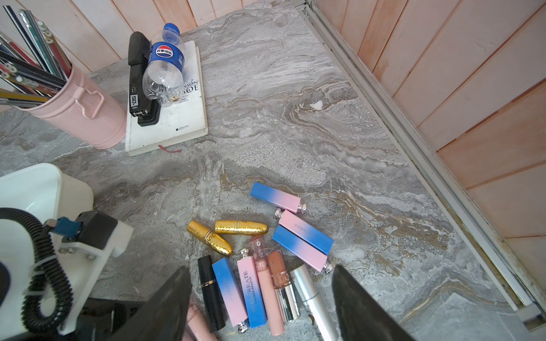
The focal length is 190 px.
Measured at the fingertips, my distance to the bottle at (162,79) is 331 millimeters.
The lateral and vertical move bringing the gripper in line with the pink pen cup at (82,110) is 281 millimeters to the left and 31 millimeters up.
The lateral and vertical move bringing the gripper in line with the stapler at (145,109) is 206 millimeters to the left and 25 millimeters up.
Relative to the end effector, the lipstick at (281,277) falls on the right.
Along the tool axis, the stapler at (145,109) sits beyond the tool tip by 274 millimeters.
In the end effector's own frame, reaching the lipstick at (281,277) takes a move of 22 millimeters to the right, 128 millimeters down and 90 millimeters forward.
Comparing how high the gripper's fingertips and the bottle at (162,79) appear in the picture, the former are lower.
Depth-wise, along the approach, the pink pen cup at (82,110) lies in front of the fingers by 236 millimeters.
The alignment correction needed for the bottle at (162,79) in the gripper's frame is 167 millimeters to the left and 69 millimeters up.
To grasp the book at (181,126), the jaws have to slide left.
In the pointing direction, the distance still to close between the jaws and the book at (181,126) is 272 millimeters.
